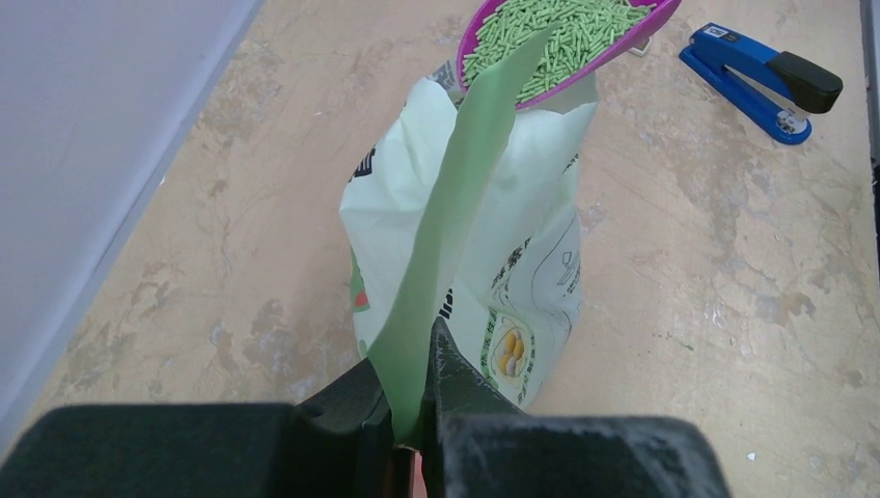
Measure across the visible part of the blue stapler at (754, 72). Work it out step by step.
Actual span ≈ 13.9 cm
Endpoints: (695, 33), (815, 113)
Span in pixels = sqrt((815 - 695)^2 + (113 - 33)^2) = 144 px
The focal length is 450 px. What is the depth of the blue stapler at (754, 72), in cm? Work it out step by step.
Distance = focal length * actual span / span in pixels = 450 * 13.9 / 144 = 43.4 cm
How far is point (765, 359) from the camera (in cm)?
36.3
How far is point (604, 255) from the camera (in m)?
0.408
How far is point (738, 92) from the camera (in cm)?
45.1
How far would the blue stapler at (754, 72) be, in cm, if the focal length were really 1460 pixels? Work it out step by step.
Distance = focal length * actual span / span in pixels = 1460 * 13.9 / 144 = 140.9 cm
